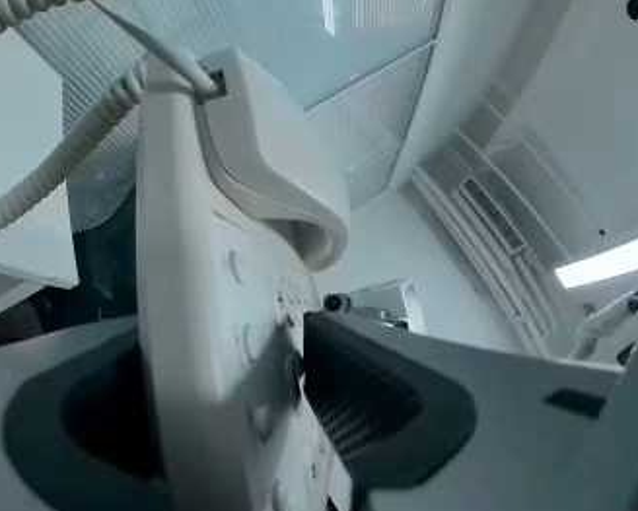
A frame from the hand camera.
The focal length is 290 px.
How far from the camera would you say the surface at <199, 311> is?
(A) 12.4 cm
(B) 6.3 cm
B
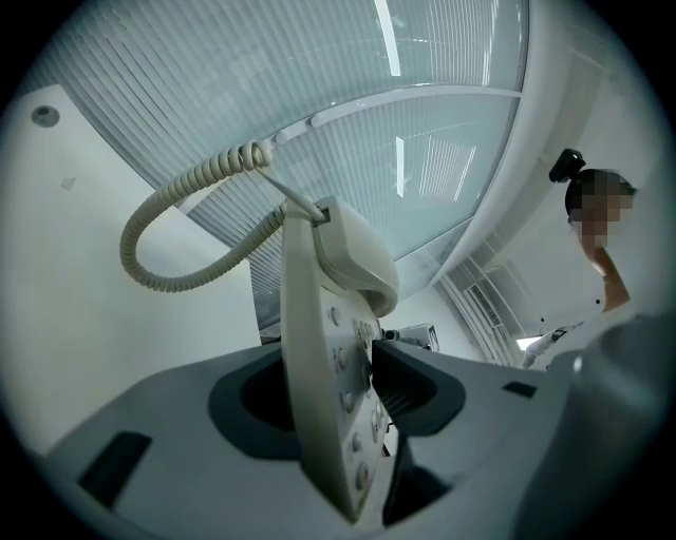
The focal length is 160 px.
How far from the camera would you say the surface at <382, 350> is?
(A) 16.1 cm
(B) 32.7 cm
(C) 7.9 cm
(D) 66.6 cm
C
